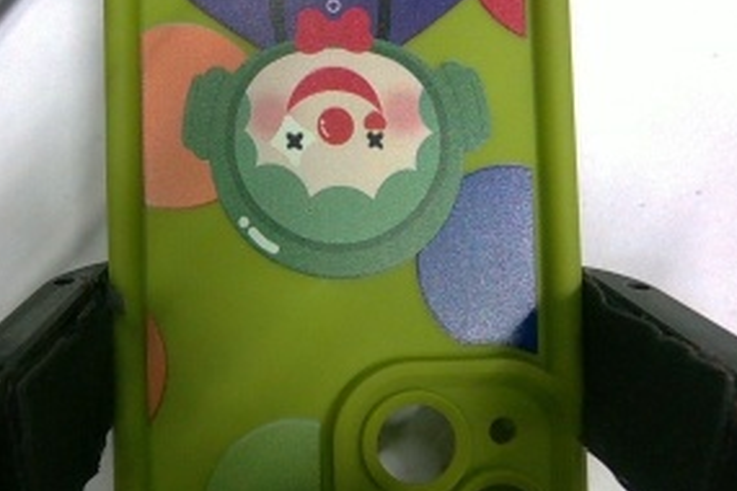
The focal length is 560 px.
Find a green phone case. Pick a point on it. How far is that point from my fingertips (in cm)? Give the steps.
Where the fingertips would meet: at (337, 316), depth ~ 11.4 cm
Green phone case: at (340, 135), depth ~ 8.3 cm
Forward = object depth - fingertip depth = 8.3 - 11.4 = -3.1 cm
Right of the fingertips ~ -0.2 cm
Down from the fingertips ~ -2.9 cm
Distance = sqrt(forward**2 + right**2 + down**2) = sqrt((-3.1)**2 + (-0.2)**2 + (-2.9)**2) = 4.2 cm
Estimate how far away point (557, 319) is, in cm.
8.2
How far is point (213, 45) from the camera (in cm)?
8.4
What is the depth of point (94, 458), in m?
0.078
